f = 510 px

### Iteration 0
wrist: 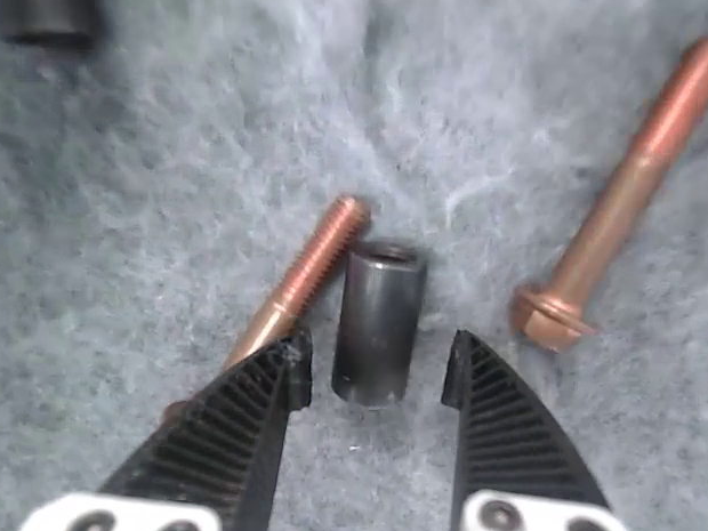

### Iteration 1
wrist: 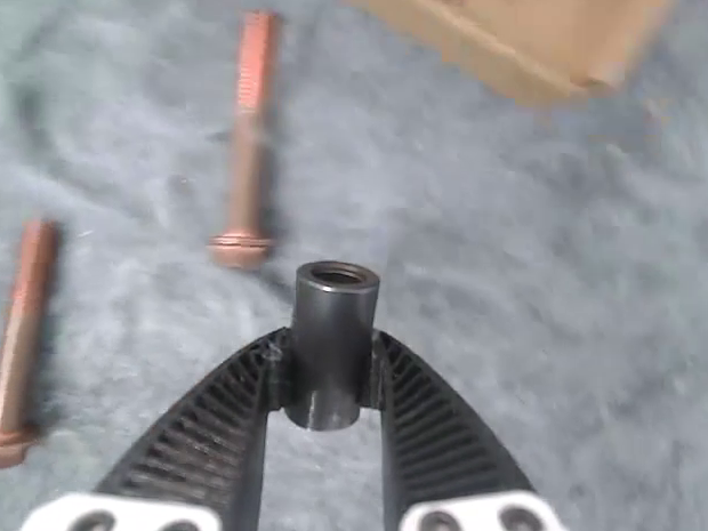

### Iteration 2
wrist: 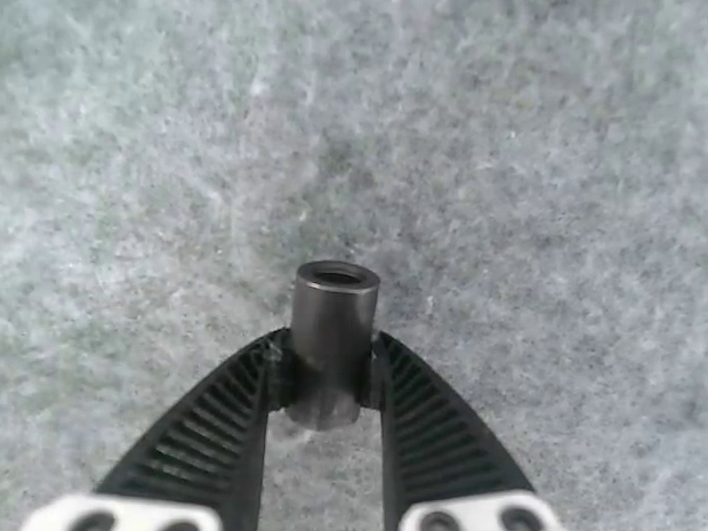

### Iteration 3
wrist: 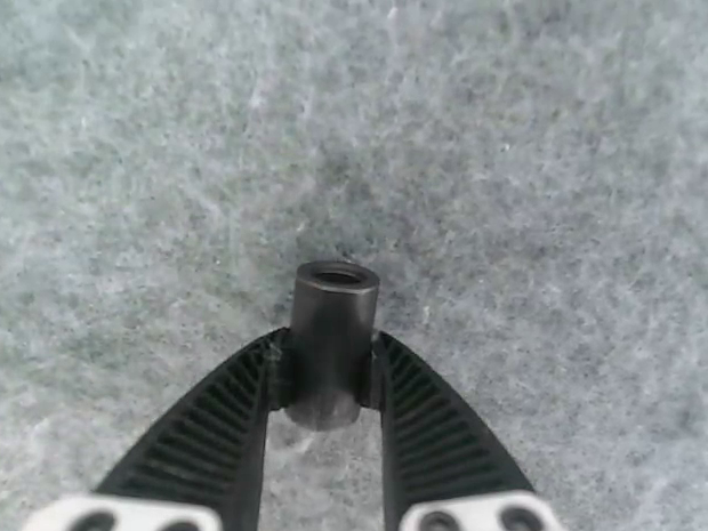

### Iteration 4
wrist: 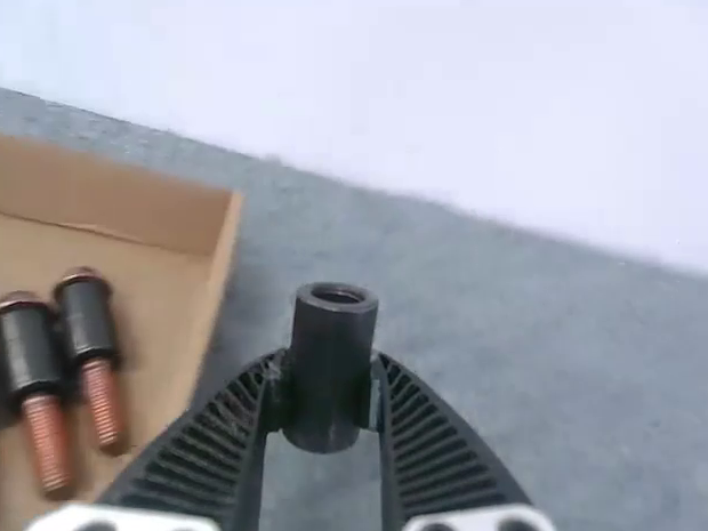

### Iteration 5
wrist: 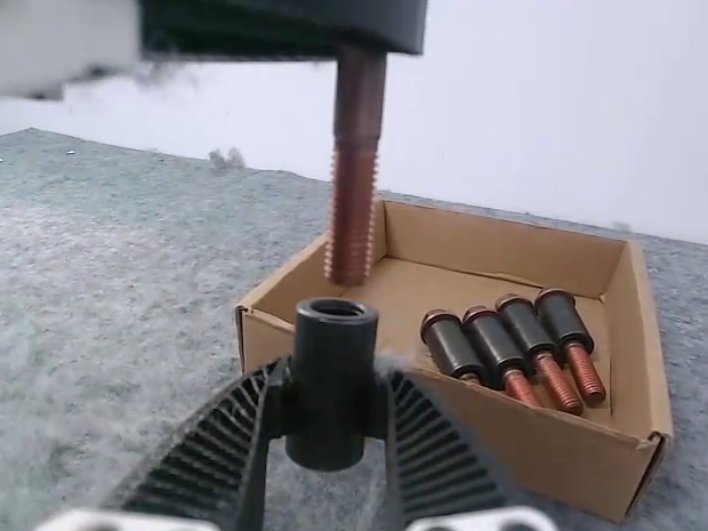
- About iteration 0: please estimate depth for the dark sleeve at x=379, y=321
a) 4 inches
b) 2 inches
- a
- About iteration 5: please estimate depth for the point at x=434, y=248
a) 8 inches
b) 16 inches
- b
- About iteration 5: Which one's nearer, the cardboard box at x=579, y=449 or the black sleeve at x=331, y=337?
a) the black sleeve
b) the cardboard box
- a
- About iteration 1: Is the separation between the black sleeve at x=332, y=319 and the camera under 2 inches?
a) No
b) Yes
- a
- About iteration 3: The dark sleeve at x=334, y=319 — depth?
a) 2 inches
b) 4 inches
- b
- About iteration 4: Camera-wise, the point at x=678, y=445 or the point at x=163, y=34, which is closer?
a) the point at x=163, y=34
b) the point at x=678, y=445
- b
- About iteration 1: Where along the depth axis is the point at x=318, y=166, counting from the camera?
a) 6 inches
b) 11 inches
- a
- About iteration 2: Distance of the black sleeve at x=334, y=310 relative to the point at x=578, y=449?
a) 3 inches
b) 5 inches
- a
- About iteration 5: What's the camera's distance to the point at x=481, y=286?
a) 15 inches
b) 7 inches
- a
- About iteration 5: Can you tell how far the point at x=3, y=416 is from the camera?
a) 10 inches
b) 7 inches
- a
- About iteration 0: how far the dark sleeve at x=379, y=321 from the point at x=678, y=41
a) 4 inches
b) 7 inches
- a
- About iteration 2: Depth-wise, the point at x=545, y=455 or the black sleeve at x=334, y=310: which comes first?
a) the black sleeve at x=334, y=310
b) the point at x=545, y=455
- a
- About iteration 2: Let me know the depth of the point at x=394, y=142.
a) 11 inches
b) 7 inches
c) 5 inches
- c
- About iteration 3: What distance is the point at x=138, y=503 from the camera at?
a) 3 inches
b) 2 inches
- a
